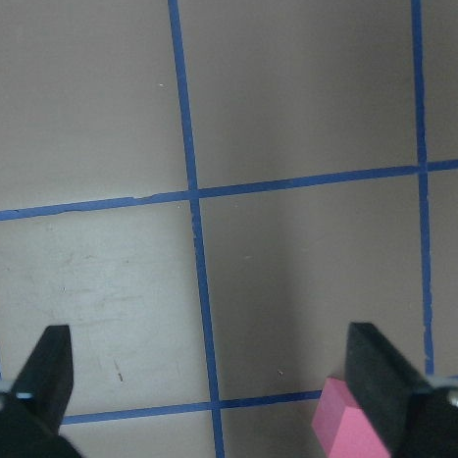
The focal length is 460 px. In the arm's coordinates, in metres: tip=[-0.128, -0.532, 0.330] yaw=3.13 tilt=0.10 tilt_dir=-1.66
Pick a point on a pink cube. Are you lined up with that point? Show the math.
Pink cube: at (347, 436)
Spot straight below the gripper: (191, 224)
Gap right in the image ≈ 0.149 m
Gap up in the image ≈ -0.202 m
Image right, in the arm's axes = (cos(yaw), sin(yaw)) = (cos(3.13), sin(3.13)) = (-1.000, 0.012)
Image up, in the arm's axes = (-sin(yaw), cos(yaw)) = (-0.012, -1.000)
Move = gap right · image right + gap up · image up = 0.149 · (-1.000, 0.012) + (-0.202) · (-0.012, -1.000) = (-0.147, 0.204) m
New position = tip + move = (-0.128, -0.532) + (-0.147, 0.204) = (-0.275, -0.328) m
Distance to move = √((-0.147)² + 0.204²) = 0.251 m
Lined up (within 0.02 m)? 0.251 ≥ 0.02, so no
